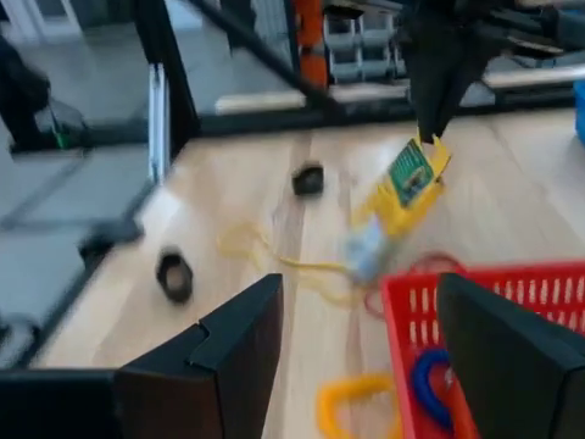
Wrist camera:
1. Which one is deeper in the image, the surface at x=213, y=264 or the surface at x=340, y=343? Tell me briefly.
The surface at x=213, y=264, I'd say.
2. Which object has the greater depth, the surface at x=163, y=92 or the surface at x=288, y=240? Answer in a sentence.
That would be the surface at x=163, y=92.
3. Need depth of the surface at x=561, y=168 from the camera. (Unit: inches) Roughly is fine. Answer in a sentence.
The camera is 16 inches from the surface at x=561, y=168.
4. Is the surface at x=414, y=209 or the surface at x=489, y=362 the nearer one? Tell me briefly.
The surface at x=489, y=362, I think.
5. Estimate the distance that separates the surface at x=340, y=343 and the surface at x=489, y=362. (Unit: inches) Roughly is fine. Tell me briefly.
Approximately 8 inches.
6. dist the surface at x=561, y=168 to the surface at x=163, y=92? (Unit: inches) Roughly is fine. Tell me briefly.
About 19 inches, straight-line.
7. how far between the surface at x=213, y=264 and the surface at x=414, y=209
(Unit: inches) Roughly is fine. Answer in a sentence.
That's roughly 7 inches.
